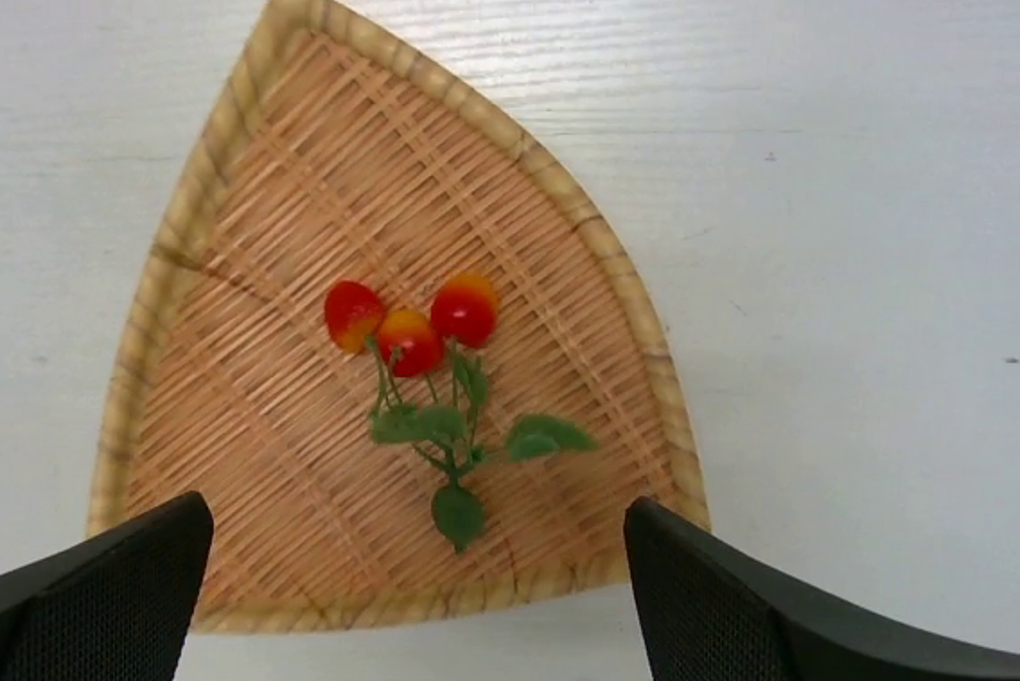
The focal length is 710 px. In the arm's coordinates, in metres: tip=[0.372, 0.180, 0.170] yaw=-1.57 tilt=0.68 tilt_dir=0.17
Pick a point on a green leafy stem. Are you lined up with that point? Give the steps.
Green leafy stem: at (455, 439)
Spot straight below the gripper: (477, 400)
Offset right in the picture ≈ -0.008 m
Offset up in the picture ≈ -0.016 m
Picture right, in the arm's axes = (cos(yaw), sin(yaw)) = (cos(-1.57), sin(-1.57)) = (0.001, -1.000)
Picture up, in the arm's axes = (-sin(yaw), cos(yaw)) = (1.000, 0.001)
Move = offset right × picture right + offset up × picture up = -0.008 × (0.001, -1.000) + (-0.016) × (1.000, 0.001) = (-0.016, 0.008) m
Target = tip + move = (0.372, 0.180) + (-0.016, 0.008) = (0.356, 0.188) m
Distance to move = √((-0.016)² + 0.008²) = 0.018 m
Lined up (within 0.02 m)? 0.018 < 0.02, so yes
